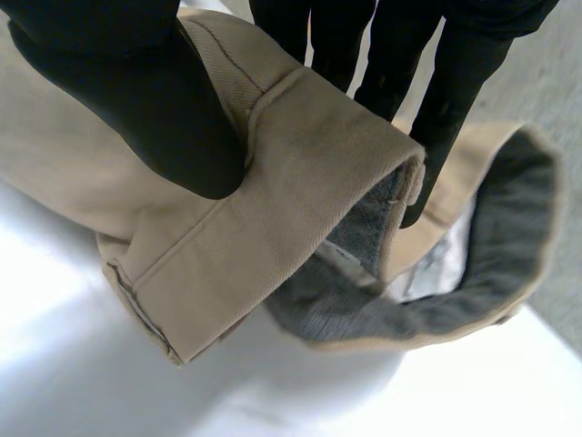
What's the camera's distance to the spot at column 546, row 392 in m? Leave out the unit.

0.432

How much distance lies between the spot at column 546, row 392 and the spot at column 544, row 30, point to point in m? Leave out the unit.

0.467

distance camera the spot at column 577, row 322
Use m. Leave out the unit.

0.521

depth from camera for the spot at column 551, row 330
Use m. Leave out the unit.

0.532

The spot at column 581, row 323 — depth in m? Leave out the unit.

0.519

